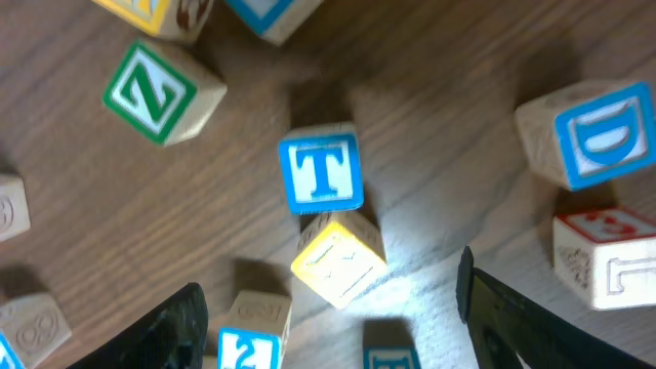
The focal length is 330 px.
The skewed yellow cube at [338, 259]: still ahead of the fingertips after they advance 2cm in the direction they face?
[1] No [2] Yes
2
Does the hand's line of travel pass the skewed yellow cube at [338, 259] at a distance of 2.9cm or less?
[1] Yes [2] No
1
